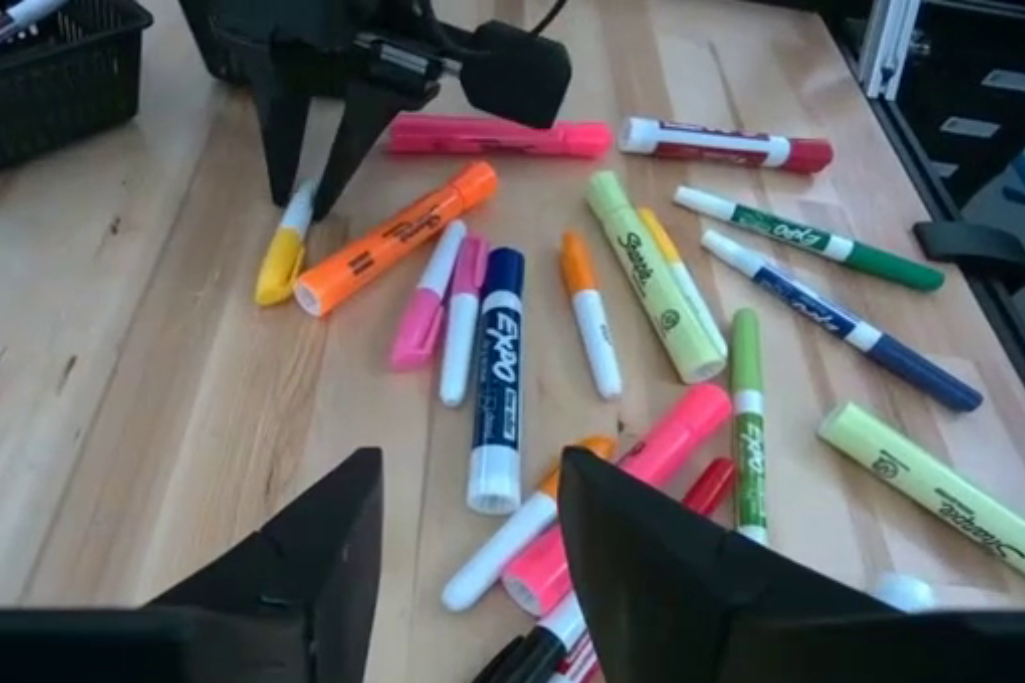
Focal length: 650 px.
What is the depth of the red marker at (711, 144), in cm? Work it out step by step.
Actual size ≈ 12.1 cm
Opposite edges: (620, 134), (830, 159)
Apparent size = √((830 - 620)² + (159 - 134)²) = 211 px
Distance from the camera = focal length · actual size / apparent size = 650 · 12.1 / 211 = 37.3 cm
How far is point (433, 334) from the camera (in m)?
0.260
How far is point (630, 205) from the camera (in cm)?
31.3
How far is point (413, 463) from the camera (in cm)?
23.8
